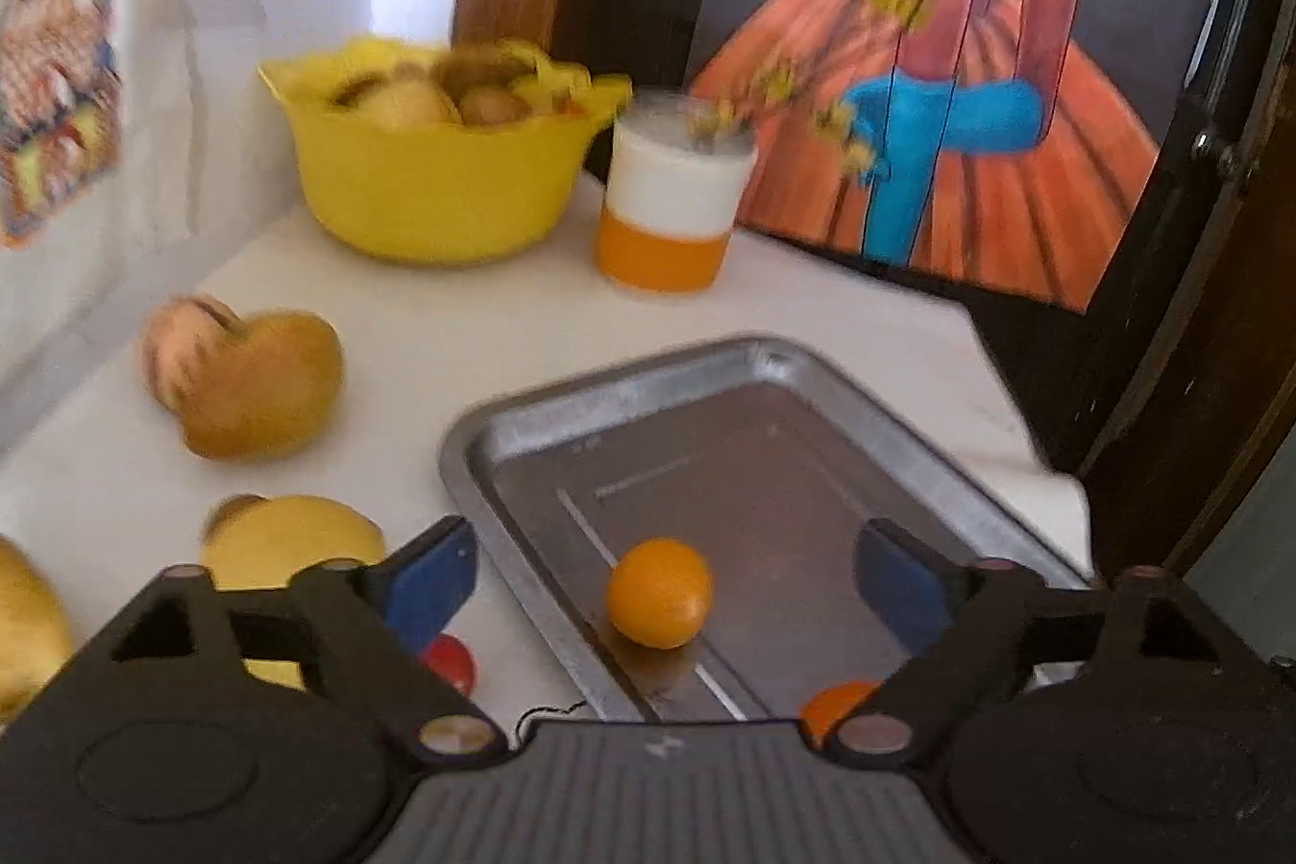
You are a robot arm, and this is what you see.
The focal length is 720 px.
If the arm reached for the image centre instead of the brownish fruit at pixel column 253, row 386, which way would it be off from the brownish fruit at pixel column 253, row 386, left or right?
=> Right
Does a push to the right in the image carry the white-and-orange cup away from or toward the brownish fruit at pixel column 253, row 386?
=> Away from
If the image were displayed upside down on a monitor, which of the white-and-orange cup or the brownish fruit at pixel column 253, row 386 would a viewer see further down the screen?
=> The white-and-orange cup
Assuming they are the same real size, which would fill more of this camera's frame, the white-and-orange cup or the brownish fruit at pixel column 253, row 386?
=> The brownish fruit
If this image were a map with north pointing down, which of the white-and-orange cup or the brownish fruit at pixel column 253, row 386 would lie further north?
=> The brownish fruit
